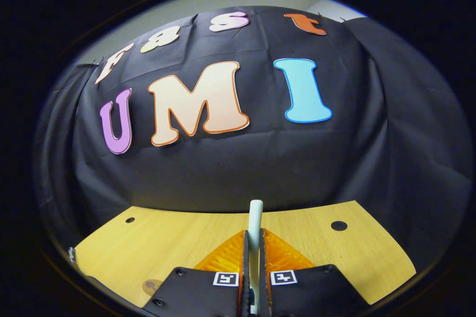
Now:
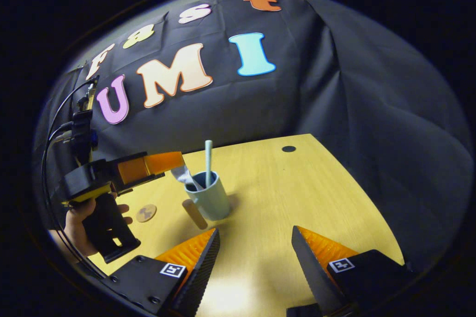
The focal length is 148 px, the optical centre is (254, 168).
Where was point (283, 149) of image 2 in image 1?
[332, 225]
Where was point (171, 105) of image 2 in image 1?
[187, 150]
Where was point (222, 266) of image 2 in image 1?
out of view
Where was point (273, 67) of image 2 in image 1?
[329, 113]
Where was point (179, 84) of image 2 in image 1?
[202, 120]
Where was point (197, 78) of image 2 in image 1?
[228, 115]
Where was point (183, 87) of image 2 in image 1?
[207, 125]
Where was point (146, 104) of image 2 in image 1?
[154, 141]
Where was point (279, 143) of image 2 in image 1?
[325, 216]
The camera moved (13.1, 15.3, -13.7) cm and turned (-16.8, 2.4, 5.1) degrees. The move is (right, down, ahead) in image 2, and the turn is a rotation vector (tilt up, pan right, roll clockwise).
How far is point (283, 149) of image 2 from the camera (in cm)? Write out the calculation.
Same point in image 1: (332, 225)
Lens distortion: too large to triangulate
Estimated depth ≈ 57.4 cm
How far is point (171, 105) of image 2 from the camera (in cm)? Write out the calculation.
Same point in image 1: (187, 150)
Lens distortion: too large to triangulate
Estimated depth ≈ 58.1 cm
